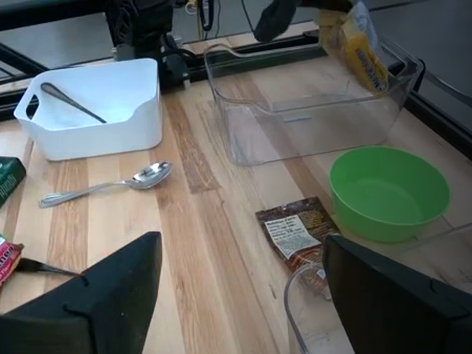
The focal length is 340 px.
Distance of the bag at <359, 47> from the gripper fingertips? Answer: Approximately 37.6 centimetres
